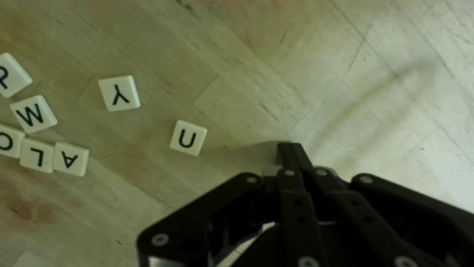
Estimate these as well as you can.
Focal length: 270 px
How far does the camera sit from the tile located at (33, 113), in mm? 157
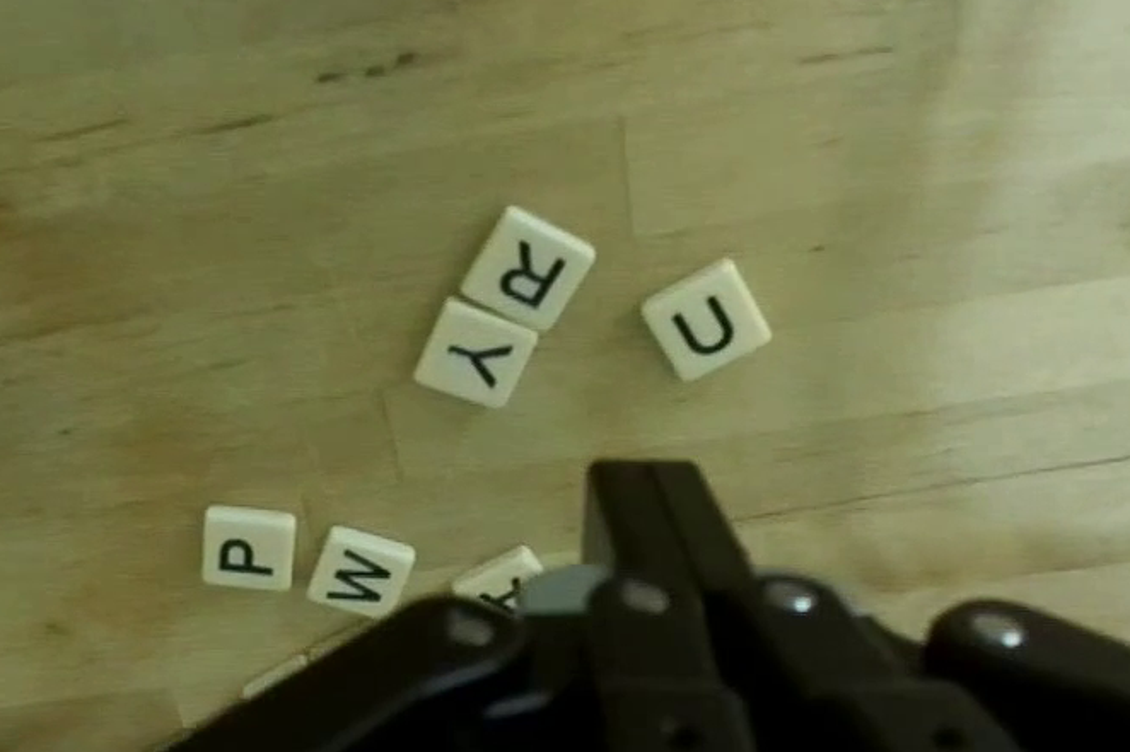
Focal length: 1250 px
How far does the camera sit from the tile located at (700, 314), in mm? 232
